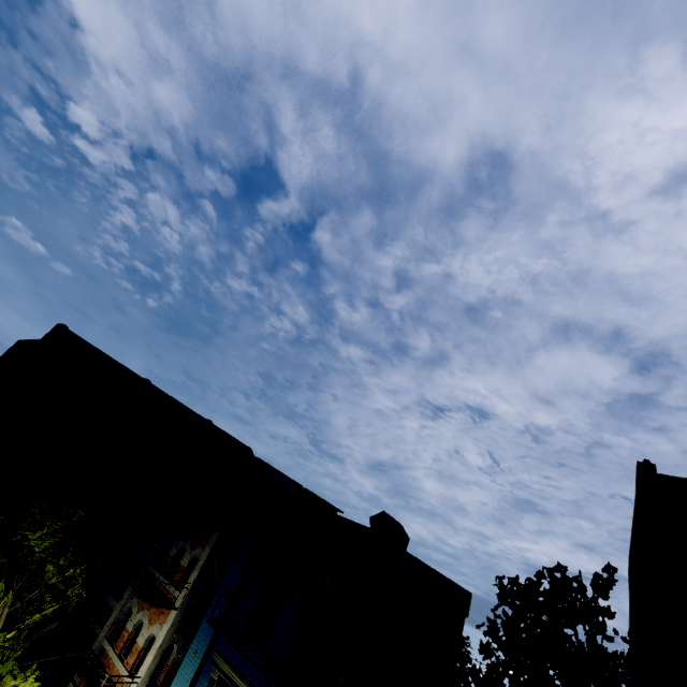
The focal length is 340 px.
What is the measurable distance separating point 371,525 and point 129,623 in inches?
420

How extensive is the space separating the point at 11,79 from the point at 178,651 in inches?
4474

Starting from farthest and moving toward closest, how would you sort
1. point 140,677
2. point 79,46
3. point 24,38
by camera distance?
point 79,46, point 24,38, point 140,677

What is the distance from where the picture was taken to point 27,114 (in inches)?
3103

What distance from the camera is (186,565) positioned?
13055 mm

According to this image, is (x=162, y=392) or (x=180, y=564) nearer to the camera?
(x=180, y=564)

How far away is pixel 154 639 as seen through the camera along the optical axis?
472 inches

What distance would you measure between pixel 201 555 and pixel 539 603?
12680mm

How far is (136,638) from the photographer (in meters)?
12.4

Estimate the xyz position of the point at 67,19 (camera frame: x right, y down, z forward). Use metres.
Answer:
(-60.00, -70.25, 74.56)

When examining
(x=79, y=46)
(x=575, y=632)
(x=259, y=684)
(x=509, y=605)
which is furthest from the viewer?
(x=79, y=46)

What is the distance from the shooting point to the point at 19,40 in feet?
237

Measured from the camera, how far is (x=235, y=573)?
11375mm

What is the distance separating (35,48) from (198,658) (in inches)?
4544

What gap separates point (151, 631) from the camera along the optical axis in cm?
1199

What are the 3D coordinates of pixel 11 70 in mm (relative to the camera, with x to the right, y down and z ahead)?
(-71330, -58654, 73750)

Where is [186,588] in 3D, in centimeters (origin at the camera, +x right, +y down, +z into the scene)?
(-553, 863, 1209)

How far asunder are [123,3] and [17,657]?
116130 mm

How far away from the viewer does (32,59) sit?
246 feet

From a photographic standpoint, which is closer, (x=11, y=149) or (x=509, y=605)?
(x=509, y=605)

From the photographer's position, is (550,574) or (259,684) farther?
(259,684)

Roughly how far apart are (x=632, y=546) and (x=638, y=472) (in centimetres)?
413

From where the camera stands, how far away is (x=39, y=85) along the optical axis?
77.6 metres
